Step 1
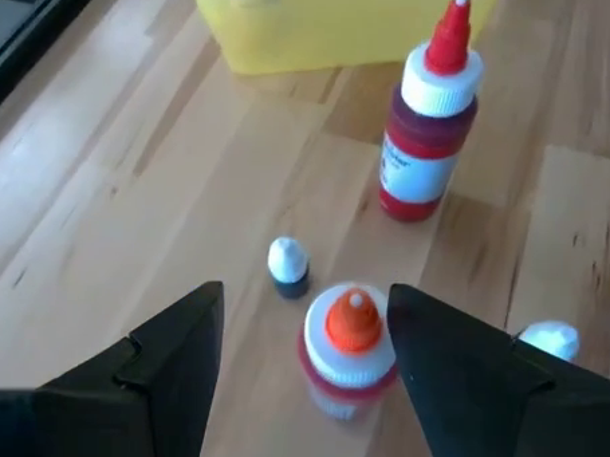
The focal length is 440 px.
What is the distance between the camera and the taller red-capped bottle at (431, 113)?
173mm
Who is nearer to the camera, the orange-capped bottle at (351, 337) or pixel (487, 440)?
Pixel (487, 440)
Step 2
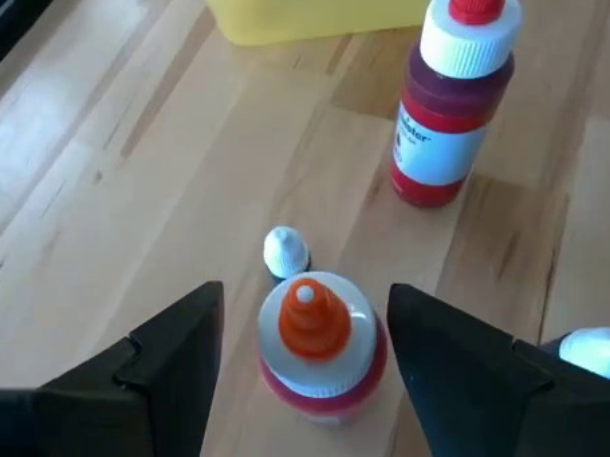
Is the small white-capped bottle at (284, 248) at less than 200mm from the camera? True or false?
True
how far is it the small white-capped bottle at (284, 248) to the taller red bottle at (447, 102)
78mm
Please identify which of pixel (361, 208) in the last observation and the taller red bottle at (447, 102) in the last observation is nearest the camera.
The taller red bottle at (447, 102) in the last observation
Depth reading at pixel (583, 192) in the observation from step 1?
247mm
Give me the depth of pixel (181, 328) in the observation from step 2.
75mm
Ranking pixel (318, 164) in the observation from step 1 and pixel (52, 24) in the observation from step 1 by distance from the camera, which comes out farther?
Pixel (52, 24) in the observation from step 1
